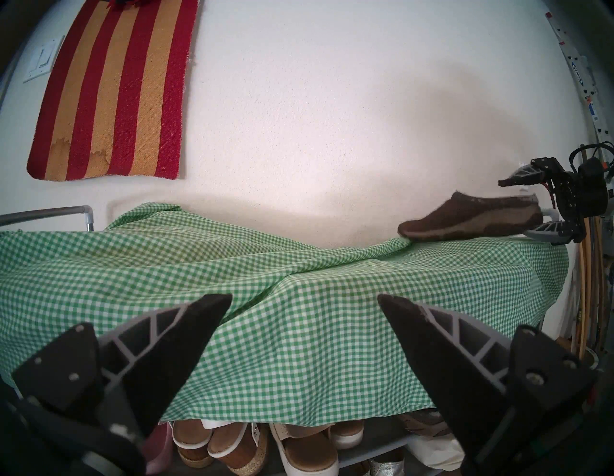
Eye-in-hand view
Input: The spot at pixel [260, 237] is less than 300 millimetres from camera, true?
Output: no
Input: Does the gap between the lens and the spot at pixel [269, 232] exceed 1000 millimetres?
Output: no
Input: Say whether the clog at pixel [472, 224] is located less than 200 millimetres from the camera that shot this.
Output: no
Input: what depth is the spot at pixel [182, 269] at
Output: 188 millimetres
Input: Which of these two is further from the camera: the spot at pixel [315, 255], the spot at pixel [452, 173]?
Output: the spot at pixel [452, 173]
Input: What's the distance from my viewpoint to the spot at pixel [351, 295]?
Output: 200 millimetres
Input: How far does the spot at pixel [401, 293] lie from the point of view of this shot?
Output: 211 millimetres
